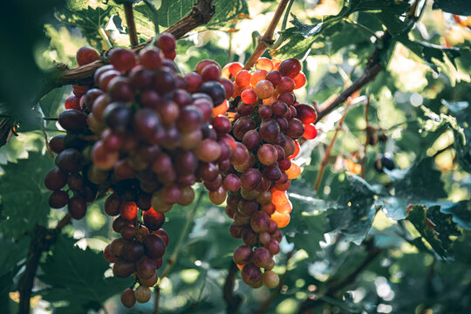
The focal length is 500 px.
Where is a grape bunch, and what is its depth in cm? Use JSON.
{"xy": [141, 151], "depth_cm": 46.6}
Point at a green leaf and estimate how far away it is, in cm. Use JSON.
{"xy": [354, 209], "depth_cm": 75.5}
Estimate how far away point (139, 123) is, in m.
0.452
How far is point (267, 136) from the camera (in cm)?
56.6
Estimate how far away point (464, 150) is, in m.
0.755
